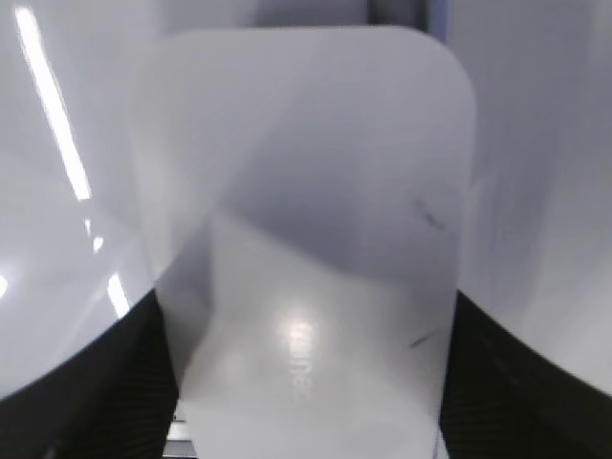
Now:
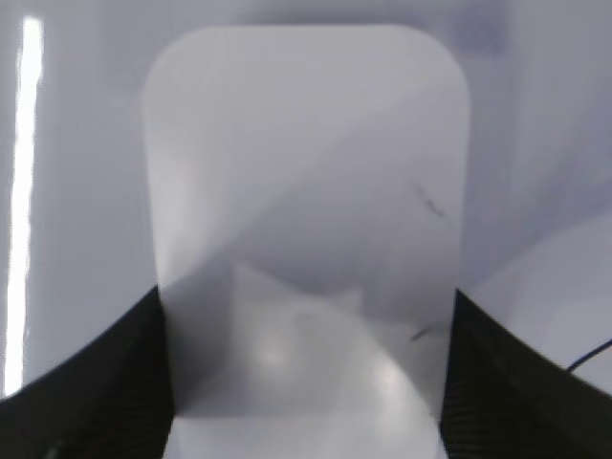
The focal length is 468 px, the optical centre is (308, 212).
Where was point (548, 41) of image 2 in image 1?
out of view
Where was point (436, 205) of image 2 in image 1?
moved
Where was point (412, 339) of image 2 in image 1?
moved
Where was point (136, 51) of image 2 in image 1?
out of view
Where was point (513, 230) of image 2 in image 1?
out of view
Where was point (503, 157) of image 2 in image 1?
out of view
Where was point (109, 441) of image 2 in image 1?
on the gripper
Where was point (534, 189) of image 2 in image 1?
out of view
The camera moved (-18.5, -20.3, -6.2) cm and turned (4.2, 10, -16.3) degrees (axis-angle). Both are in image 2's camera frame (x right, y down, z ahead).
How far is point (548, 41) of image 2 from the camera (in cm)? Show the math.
Match in image 1: out of view, so can't triangulate
Depth ≈ 9.6 cm
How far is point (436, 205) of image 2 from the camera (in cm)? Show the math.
Match in image 1: it moved, so can't triangulate
Depth ≈ 8.9 cm
